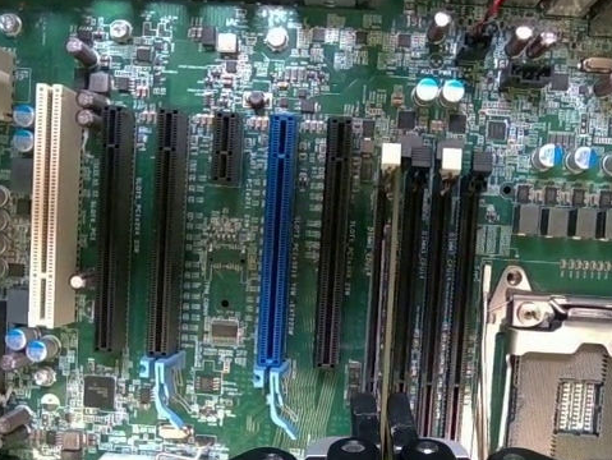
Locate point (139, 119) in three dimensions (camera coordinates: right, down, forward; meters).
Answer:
(-0.061, -0.041, 0.194)

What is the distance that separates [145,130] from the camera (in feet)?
0.637

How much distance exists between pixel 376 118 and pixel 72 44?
11.0 cm

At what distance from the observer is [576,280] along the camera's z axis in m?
0.178

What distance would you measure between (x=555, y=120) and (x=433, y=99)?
0.046 m

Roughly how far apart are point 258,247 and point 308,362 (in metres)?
0.047

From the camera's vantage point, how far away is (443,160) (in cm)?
16.5

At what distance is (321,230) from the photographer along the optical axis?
0.184 metres

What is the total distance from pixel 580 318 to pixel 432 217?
0.065m

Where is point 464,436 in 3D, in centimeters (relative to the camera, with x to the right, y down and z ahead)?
(5.9, 7.7, 17.9)

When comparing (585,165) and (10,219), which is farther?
(10,219)

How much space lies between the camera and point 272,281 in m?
0.181

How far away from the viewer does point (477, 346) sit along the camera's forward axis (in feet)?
0.588

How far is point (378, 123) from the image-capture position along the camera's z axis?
7.35 inches

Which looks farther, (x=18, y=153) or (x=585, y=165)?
(x=18, y=153)

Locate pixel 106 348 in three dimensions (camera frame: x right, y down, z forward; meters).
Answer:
(-0.072, 0.043, 0.184)

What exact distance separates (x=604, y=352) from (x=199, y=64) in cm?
18.3

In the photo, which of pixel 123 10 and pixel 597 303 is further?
pixel 123 10

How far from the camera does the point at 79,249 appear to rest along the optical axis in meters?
0.194

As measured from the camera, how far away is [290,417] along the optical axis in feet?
0.613

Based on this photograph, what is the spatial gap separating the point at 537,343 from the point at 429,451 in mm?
89
